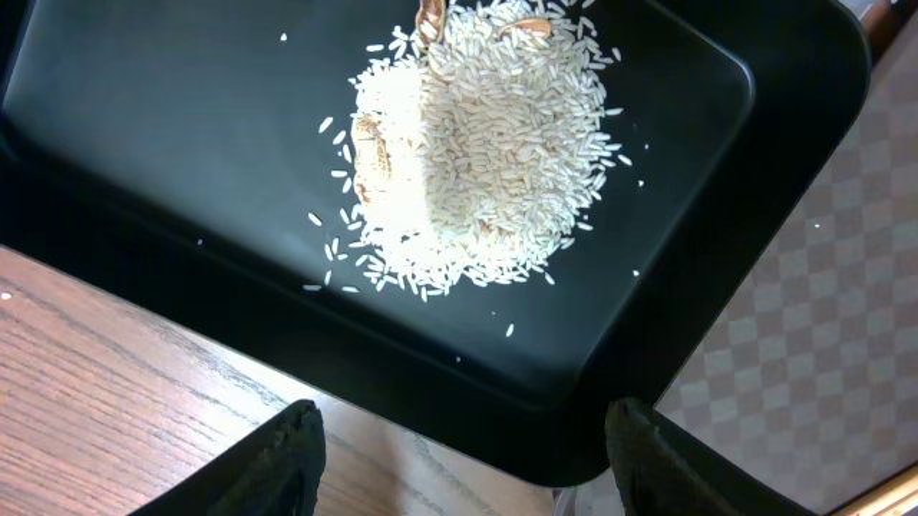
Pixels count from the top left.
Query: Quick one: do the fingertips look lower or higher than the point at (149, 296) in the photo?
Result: Lower
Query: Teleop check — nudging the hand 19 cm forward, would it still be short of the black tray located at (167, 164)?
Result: No
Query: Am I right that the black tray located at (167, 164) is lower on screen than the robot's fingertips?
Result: No
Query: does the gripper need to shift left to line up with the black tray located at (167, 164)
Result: Yes
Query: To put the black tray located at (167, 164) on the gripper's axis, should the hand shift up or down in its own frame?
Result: Up
